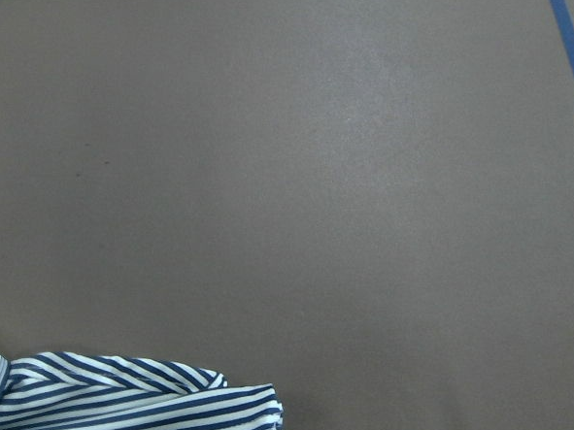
| pixel [369, 339] depth from viewpoint | 10 in |
| pixel [322, 120] z-depth | 11 in |
| direct distance pixel [322, 120]–pixel [156, 190] | 4 in |
